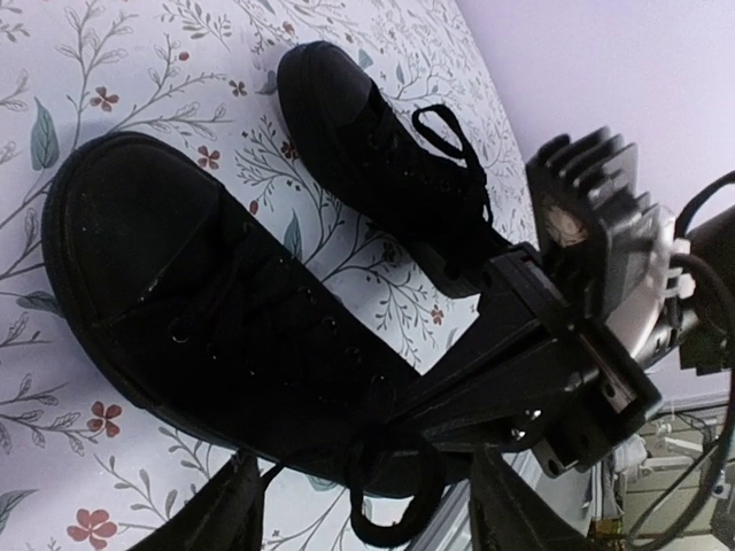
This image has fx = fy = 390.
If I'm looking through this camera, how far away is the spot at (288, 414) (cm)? 14.7 centimeters or so.
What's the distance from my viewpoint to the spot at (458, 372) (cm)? I'd estimate 13.9 centimeters.
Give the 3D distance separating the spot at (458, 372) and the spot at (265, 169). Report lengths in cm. roughly 15.0 centimeters
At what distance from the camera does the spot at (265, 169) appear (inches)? 8.4 inches.
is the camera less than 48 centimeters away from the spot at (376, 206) Yep.
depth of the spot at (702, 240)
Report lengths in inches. That's 5.2 inches.
